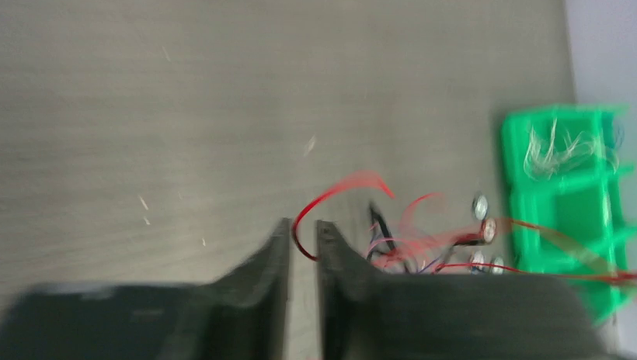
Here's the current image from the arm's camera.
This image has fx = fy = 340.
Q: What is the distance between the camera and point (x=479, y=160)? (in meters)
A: About 0.551 m.
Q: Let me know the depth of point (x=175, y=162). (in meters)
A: Around 0.318 m.
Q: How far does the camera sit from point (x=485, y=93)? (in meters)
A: Its depth is about 0.566 m.
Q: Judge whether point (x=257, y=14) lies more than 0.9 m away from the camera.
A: no
